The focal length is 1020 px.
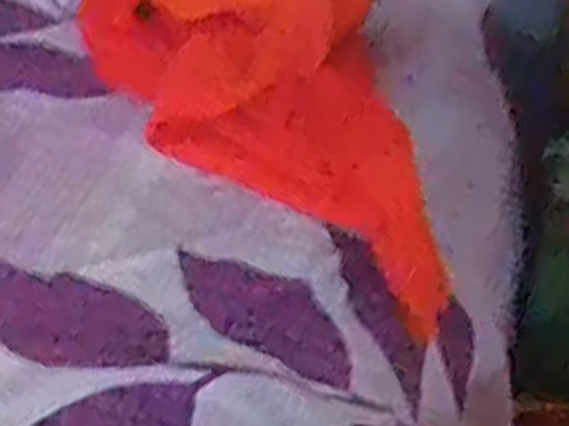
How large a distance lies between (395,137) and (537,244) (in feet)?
1.234

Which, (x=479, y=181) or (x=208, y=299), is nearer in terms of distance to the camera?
(x=208, y=299)

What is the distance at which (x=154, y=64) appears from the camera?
76.4cm

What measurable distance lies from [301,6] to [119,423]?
1.050 feet

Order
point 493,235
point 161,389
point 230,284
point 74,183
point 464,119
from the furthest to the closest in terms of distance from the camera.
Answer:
point 493,235, point 464,119, point 74,183, point 230,284, point 161,389

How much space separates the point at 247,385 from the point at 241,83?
0.225m

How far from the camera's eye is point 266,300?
622 millimetres

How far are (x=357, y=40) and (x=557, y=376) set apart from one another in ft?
1.598

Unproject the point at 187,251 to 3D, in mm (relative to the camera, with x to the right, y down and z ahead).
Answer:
(-64, 25, 674)

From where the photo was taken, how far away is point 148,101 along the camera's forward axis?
29.72 inches

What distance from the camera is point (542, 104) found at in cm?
112.1

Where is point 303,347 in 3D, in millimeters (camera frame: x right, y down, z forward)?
(12, 82, 615)

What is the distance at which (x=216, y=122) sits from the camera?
0.724 metres

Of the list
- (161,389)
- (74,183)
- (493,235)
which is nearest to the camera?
(161,389)

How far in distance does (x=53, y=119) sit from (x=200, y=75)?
0.122 metres

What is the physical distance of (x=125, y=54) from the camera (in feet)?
2.546

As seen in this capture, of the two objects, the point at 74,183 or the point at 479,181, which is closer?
the point at 74,183

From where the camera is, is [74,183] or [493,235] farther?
[493,235]

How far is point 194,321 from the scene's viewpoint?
0.620 metres

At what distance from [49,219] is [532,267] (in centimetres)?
53.7

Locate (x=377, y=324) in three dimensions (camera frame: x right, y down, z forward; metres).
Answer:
(0.059, 0.071, 0.653)

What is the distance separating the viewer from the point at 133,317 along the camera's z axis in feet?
2.053

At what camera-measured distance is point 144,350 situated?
1.991 ft
